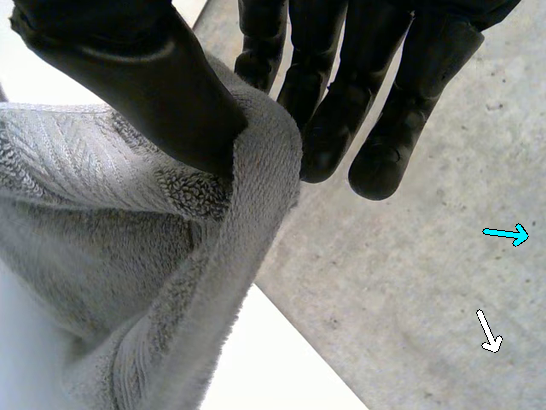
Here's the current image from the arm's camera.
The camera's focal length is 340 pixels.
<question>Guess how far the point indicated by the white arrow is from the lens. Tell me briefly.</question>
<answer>Its depth is about 55.1 cm.</answer>
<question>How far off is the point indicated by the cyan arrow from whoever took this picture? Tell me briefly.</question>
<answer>I'd estimate 53.9 cm.</answer>
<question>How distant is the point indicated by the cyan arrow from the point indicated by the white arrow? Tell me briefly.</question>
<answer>approx 19.4 cm</answer>
